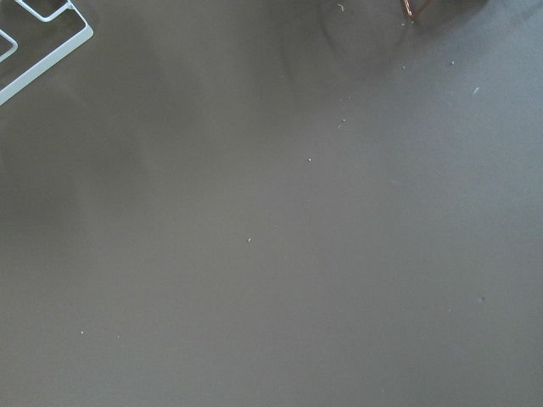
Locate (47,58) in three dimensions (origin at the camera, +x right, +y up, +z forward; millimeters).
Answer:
(-192, 126, 336)

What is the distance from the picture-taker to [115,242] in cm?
34.2

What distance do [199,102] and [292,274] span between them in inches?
6.87

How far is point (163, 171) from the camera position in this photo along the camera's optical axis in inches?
13.66

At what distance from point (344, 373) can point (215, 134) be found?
24.3cm

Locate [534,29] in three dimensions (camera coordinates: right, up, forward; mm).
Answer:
(256, 172, 382)

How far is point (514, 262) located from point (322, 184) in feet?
0.647

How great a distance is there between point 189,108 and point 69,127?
0.104 meters

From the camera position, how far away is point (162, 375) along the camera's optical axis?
1.118 feet

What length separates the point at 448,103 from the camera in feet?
1.219

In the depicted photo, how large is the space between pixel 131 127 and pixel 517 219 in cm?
36.6

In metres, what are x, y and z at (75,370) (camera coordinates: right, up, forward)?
(-0.167, -0.141, 0.335)

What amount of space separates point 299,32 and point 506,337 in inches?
13.51

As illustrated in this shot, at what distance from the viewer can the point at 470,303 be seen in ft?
1.202

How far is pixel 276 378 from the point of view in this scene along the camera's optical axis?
349 mm

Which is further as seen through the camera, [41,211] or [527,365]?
[527,365]

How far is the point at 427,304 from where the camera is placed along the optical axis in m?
0.363

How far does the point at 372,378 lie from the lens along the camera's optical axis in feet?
1.167

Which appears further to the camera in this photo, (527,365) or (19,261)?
(527,365)

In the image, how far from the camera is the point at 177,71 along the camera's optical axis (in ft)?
1.152

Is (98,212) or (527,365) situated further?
(527,365)
